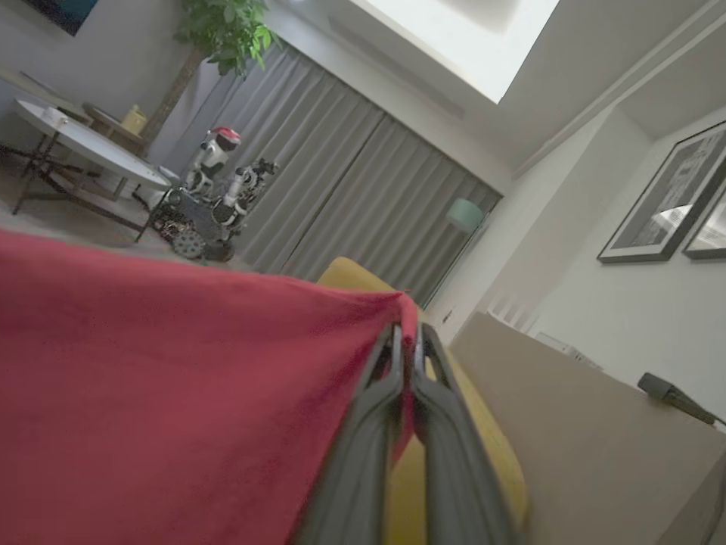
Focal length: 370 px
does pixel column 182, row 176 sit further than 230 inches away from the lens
no
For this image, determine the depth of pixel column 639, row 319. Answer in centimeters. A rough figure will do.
Estimated at 106 centimeters.
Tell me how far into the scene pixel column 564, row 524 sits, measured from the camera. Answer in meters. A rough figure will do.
Approximately 0.51 meters.
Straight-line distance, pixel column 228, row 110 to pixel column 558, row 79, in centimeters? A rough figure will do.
Approximately 307 centimeters.
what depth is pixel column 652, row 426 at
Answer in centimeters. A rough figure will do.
Roughly 48 centimeters from the viewpoint.
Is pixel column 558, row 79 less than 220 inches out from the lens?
yes
